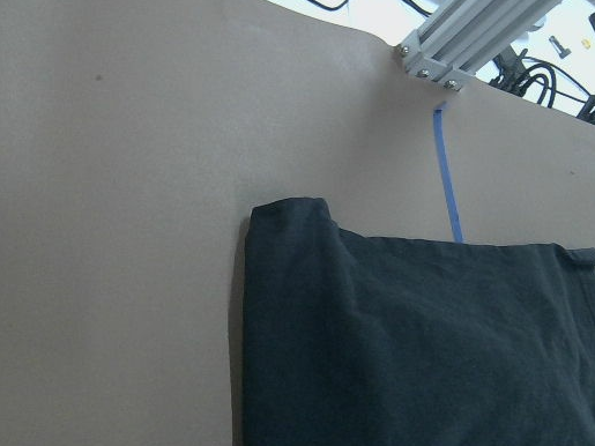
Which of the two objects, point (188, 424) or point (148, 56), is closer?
point (188, 424)

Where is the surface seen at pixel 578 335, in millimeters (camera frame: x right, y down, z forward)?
(232, 93, 443)

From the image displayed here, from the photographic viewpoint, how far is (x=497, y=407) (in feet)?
1.145

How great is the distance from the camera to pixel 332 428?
0.945 feet

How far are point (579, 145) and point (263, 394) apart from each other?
46.7cm

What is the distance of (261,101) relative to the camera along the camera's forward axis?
0.379 meters

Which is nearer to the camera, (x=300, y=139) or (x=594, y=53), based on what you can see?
(x=300, y=139)

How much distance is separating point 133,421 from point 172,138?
0.166m

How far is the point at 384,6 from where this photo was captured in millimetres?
696

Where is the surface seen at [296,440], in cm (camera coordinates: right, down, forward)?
(-0.1, 11.4, 28.0)

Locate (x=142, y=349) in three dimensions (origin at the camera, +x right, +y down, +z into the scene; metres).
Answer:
(-0.079, 0.064, 0.272)

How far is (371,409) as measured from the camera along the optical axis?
298 millimetres

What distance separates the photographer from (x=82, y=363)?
0.255 meters

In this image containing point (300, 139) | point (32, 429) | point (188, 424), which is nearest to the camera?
point (32, 429)

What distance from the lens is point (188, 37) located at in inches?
14.55

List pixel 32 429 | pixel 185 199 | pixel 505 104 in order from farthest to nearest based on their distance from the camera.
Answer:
1. pixel 505 104
2. pixel 185 199
3. pixel 32 429

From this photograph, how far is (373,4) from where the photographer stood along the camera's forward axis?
2.251 feet

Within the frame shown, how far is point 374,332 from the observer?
12.54 inches

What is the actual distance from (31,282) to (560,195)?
0.468 m

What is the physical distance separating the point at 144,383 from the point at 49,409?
0.146 feet

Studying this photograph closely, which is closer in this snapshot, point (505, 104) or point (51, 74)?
point (51, 74)

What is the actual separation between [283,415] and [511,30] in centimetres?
34.1

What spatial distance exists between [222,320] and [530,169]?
0.354 metres
